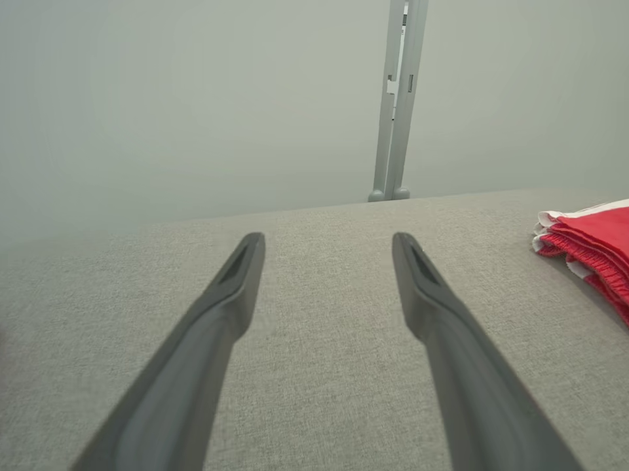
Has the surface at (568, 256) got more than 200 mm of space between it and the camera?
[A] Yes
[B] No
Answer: A
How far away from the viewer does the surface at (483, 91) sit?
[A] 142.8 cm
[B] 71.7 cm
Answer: B
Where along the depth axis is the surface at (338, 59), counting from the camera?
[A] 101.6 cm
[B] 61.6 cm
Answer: B
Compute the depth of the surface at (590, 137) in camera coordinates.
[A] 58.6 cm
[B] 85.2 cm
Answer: B
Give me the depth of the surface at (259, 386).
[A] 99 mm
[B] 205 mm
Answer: B
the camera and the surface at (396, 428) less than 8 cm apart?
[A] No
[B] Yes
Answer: A
